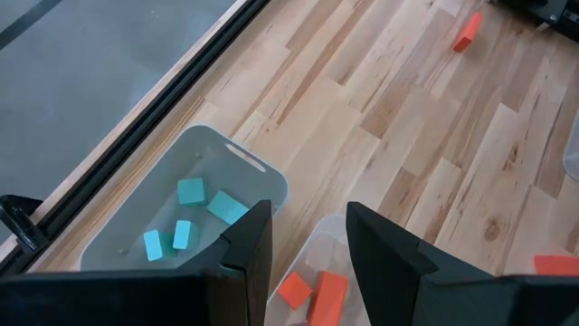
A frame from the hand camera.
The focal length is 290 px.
Printed on a clear overhead transparency and flipped over, which side of the cyan block at x=226, y=207 would the orange block at x=328, y=284 show up on, right or left?

Left.

Ranking the objects by how close they appear to the image's bottom edge, closest first, does the cyan block at x=226, y=207 rank above the orange block at x=328, y=284?

No.

Should an alarm that triggers when the cyan block at x=226, y=207 is right of the gripper in the camera view stay silent?

Yes.

